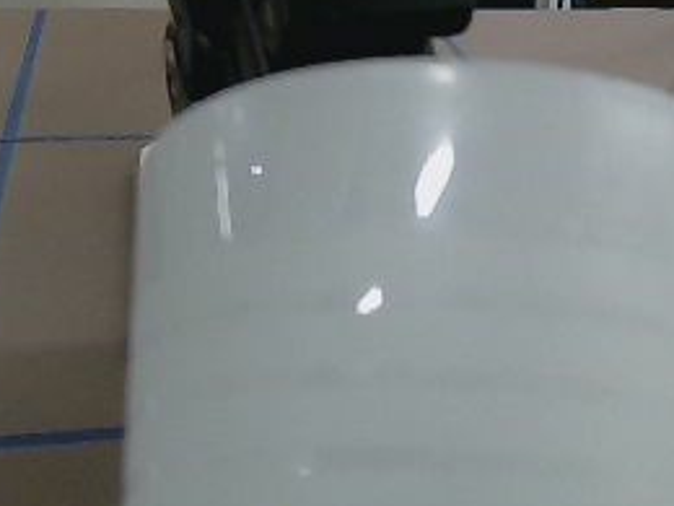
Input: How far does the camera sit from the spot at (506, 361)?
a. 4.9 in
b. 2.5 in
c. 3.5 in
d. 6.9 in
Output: a. 4.9 in
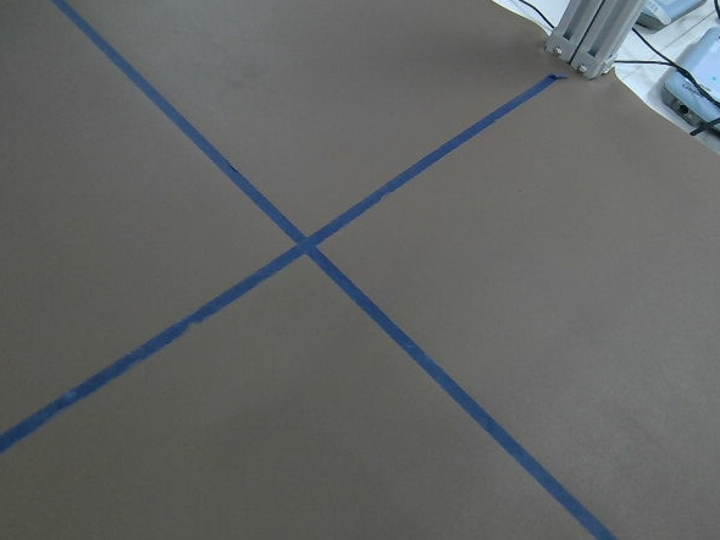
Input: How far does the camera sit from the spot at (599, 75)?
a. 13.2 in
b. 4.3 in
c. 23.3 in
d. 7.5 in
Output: c. 23.3 in
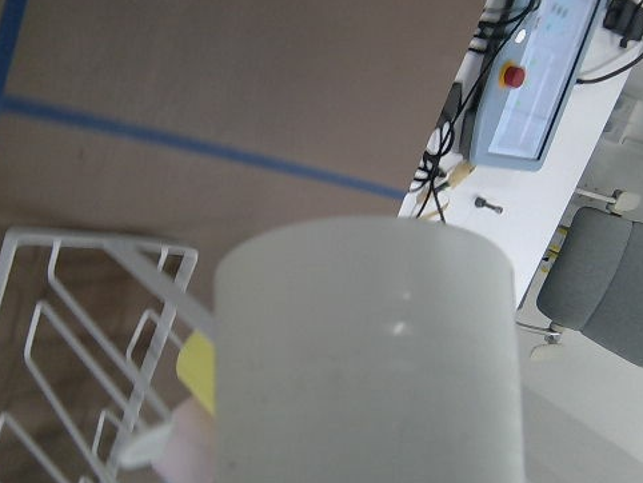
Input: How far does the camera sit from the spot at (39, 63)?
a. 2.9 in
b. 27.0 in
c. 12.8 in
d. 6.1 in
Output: c. 12.8 in
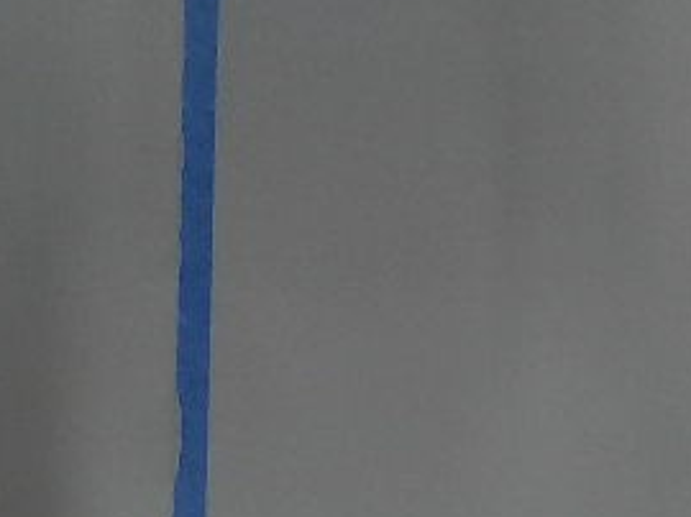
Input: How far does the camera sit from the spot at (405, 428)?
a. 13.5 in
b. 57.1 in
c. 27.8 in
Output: a. 13.5 in
